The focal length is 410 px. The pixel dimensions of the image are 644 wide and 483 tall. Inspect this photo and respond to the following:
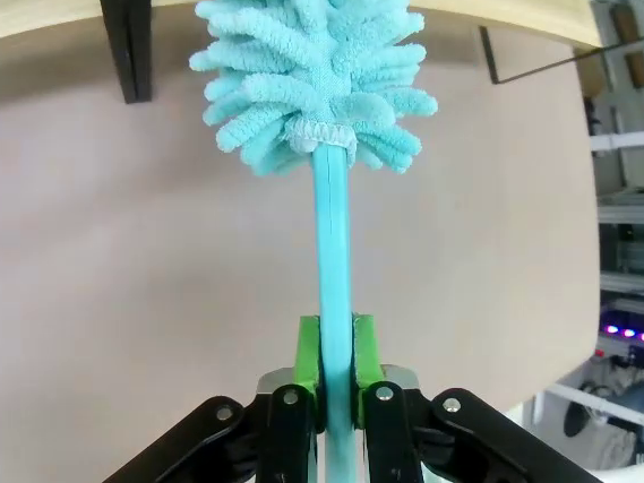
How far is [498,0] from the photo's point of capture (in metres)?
0.24

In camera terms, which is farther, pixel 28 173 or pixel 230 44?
pixel 28 173

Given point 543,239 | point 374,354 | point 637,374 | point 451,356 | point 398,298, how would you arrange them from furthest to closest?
point 637,374 > point 543,239 > point 451,356 > point 398,298 > point 374,354

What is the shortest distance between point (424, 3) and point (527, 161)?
330 mm

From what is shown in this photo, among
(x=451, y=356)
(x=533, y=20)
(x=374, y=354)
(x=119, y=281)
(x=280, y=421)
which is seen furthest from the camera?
(x=451, y=356)

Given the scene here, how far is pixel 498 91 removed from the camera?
1.485 feet

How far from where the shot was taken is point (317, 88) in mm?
109

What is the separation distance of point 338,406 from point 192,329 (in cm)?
24.9

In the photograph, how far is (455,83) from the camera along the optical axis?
1.401 feet

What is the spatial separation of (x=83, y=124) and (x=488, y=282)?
1.494 feet

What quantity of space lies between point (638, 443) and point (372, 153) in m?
2.39

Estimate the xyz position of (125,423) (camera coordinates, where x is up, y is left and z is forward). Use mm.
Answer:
(-166, 180, 320)

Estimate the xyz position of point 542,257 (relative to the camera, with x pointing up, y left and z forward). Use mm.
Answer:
(-22, -296, 499)

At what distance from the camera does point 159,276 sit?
0.33m

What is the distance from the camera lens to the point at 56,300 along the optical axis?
0.29m

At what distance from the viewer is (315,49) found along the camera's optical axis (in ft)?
0.34

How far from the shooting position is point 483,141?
1.467ft

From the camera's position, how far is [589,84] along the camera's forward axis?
1.63 m

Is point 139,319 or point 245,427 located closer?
point 245,427

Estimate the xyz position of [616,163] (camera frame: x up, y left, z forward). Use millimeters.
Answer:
(475, -1803, 2038)

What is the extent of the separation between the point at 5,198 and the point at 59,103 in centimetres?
9.2

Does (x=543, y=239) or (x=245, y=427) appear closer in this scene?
(x=245, y=427)

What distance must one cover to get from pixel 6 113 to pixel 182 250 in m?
0.20
